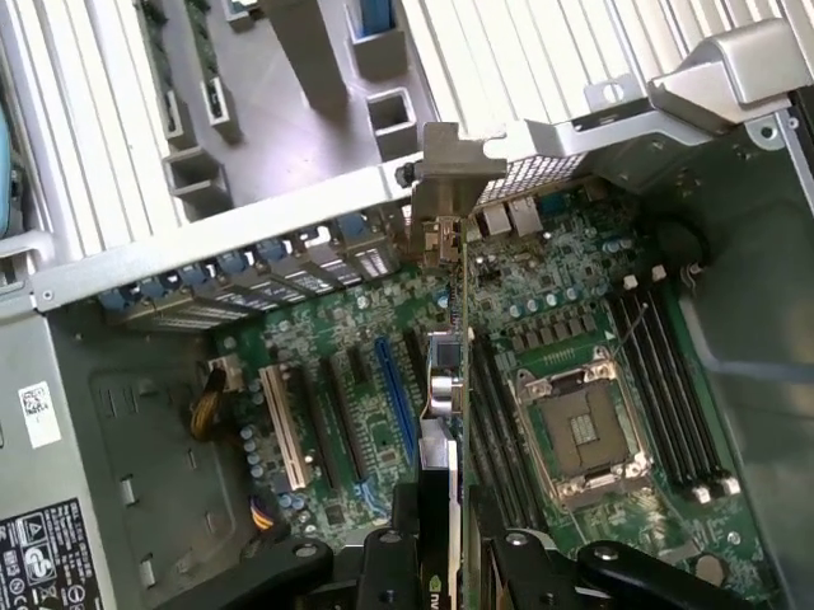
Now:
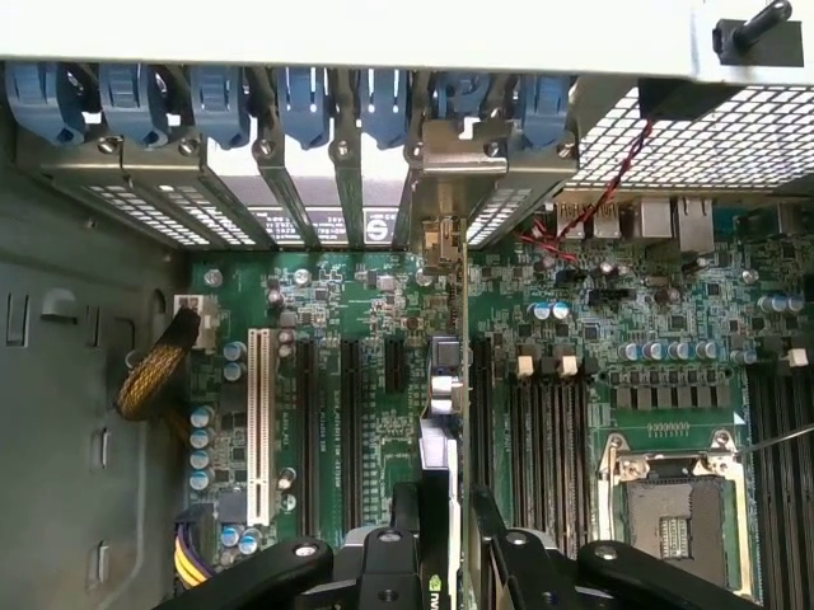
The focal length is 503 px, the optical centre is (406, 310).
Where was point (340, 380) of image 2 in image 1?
[326, 385]
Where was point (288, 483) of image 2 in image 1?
[310, 458]
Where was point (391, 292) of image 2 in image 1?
[344, 319]
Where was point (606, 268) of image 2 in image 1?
[479, 260]
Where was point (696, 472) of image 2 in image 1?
[586, 380]
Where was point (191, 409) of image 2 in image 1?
[239, 428]
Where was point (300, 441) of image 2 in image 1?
[312, 430]
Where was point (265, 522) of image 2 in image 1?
[304, 486]
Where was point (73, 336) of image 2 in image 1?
[158, 401]
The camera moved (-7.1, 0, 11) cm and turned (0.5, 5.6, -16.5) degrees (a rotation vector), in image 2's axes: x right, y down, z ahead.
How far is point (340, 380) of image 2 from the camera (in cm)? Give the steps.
In image 1: (326, 385)
Lens distortion: small
Corrected for the turn = (326, 385) rotated by (-0.5, -5.6, 16.5) degrees = (256, 358)
Shift in x = 256 - 340 = -84 px
Pixels from centre = 256 - 406 = -150 px
Depth = (focal length × move right - pixels from centre × move ahead) / shift = (503 × (-7.1) - (-150) × 11) / (-84) = (-3571.3 - (-1650)) / (-84) = -1921.3 / (-84) = 22.9 cm
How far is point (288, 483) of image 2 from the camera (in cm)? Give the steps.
In image 1: (310, 458)
Lens distortion: small
Corrected for the turn = (310, 458) rotated by (-0.5, -5.6, 16.5) degrees = (218, 425)
Shift in x = 218 - 288 = -70 px
Pixels from centre = 218 - 406 = -188 px
Depth = (focal length × move right - pixels from centre × move ahead) / shift = (503 × (-7.1) - (-188) × 11) / (-70) = (-3571.3 - (-2068)) / (-70) = -1503.3 / (-70) = 21.5 cm
